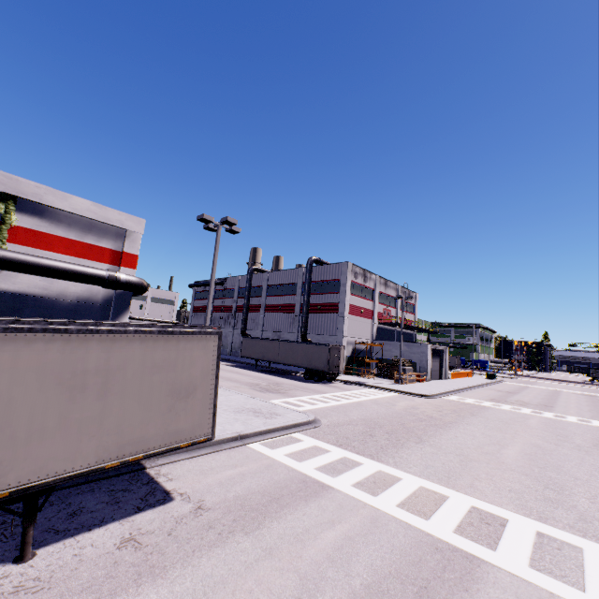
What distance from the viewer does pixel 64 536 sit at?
5734 millimetres

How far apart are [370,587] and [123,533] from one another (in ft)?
15.8

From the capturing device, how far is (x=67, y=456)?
540 cm

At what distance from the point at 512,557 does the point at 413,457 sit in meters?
5.45

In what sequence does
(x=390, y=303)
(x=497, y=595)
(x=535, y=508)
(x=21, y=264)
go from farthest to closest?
(x=390, y=303) → (x=21, y=264) → (x=535, y=508) → (x=497, y=595)

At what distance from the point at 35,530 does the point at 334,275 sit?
38.1m

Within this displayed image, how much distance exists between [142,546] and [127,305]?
16.3m

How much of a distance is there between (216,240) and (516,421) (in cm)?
2262

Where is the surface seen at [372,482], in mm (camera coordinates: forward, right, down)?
(9203, 2258, 5623)

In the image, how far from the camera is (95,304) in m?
18.1

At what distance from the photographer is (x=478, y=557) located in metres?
6.20

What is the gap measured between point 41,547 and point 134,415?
2.55 metres

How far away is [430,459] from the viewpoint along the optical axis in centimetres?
1166

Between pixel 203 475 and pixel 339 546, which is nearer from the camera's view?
pixel 339 546

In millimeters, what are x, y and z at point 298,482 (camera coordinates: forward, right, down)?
(8766, -41, 5355)

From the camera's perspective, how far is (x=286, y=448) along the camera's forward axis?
11.4 m

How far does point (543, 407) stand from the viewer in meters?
27.5

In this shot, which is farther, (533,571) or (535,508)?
(535,508)

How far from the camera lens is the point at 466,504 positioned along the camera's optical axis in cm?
838

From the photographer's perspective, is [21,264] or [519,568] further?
[21,264]

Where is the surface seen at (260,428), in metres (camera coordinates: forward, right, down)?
(12.71, -1.65, 5.46)

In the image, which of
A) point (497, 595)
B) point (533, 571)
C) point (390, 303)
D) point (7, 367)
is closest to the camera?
point (7, 367)

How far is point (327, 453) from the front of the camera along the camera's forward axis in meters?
11.3
